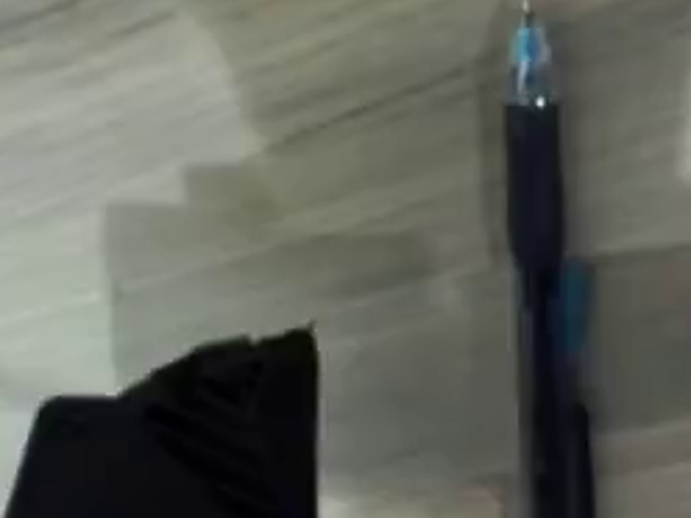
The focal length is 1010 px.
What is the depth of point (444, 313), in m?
0.222
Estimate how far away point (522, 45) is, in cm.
19.4
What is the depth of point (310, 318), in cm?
22.3
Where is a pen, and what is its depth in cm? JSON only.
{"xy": [541, 316], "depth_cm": 21.3}
